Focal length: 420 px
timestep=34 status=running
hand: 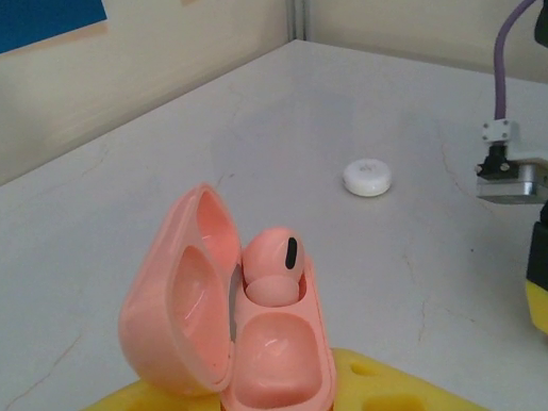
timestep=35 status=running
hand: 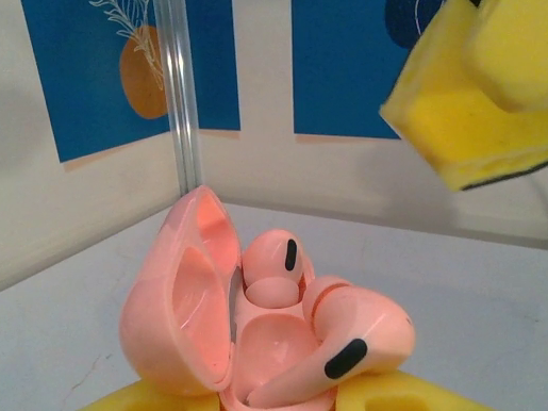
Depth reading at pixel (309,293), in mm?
89 millimeters
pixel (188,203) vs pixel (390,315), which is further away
pixel (188,203)
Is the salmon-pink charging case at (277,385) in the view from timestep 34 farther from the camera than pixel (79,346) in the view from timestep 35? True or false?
false
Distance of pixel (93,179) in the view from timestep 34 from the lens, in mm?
493 millimeters
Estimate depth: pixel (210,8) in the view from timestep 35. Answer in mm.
750 millimeters
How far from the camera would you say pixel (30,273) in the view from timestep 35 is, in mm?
587 millimeters
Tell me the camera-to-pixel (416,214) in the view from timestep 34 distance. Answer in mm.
397 millimeters
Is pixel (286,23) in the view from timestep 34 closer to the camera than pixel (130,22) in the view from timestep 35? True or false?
false
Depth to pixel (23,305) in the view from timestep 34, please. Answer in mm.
347 millimeters
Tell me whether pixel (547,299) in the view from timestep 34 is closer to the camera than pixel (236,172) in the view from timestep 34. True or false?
true
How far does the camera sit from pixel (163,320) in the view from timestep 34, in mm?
62 millimeters
